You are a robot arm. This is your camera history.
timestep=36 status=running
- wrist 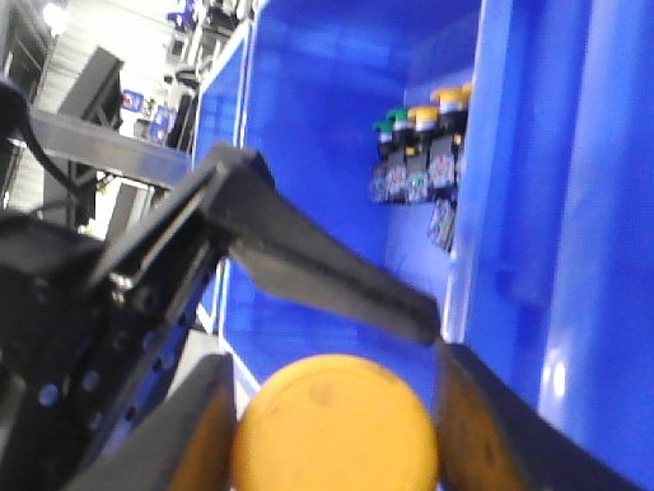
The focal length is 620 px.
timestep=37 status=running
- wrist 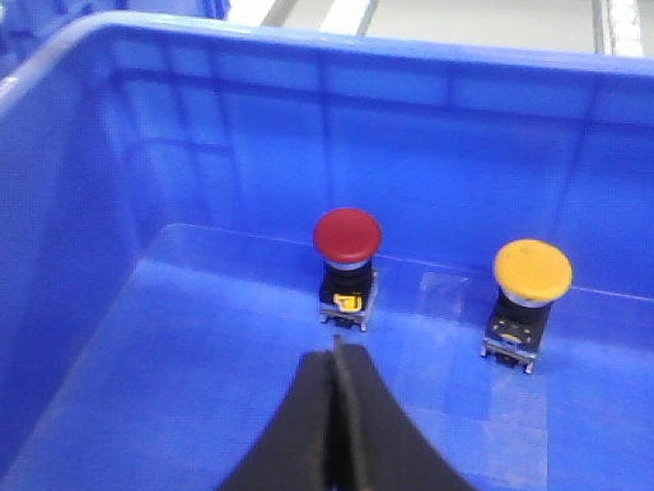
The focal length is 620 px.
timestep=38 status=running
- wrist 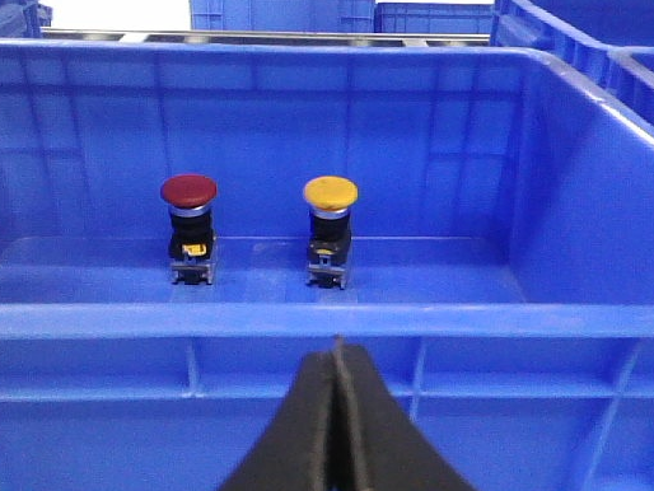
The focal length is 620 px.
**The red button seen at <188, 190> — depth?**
It's 40.9 cm away.

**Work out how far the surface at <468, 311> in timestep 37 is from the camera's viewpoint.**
About 36.1 cm from the camera.

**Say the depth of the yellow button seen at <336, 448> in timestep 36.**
The yellow button seen at <336, 448> in timestep 36 sits about 10.0 cm away.

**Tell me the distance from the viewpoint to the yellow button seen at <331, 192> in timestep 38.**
Roughly 40.8 cm from the viewpoint.

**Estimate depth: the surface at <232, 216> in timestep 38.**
Estimated at 47.2 cm.

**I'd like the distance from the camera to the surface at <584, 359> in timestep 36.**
About 12.7 cm from the camera.

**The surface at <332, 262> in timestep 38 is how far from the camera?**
Roughly 42.3 cm.

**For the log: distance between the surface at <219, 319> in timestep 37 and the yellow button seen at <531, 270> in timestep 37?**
approx 18.0 cm

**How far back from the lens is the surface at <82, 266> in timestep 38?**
45.0 cm from the camera.

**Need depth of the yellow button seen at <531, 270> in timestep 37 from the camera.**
Its depth is about 29.5 cm.

